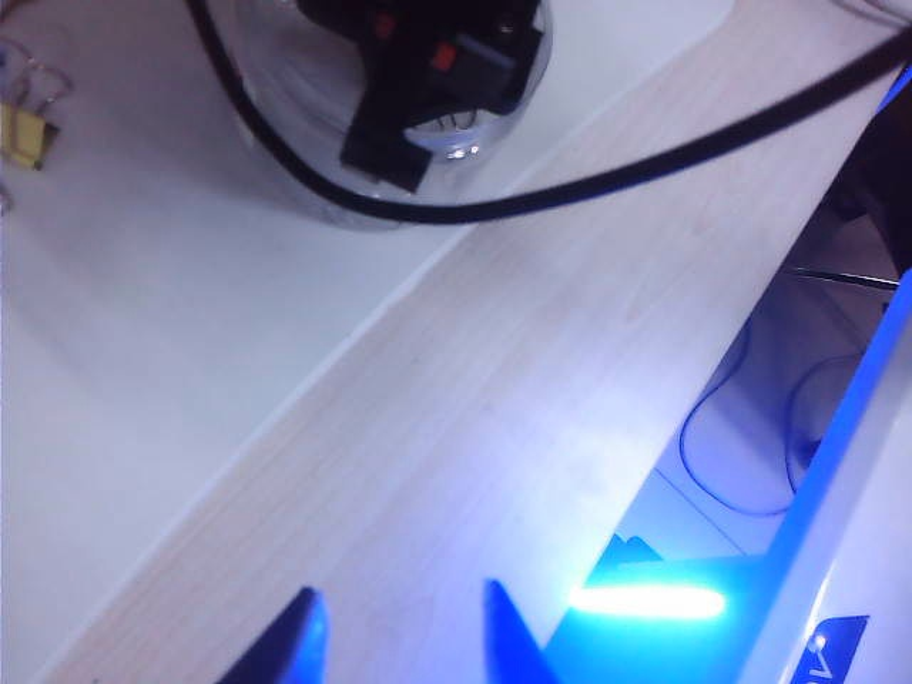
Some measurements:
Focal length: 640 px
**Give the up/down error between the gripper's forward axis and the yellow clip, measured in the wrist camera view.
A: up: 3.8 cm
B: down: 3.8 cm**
A

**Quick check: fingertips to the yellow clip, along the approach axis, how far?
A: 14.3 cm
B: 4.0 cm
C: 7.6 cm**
A

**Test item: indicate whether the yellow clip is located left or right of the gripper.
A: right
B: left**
B

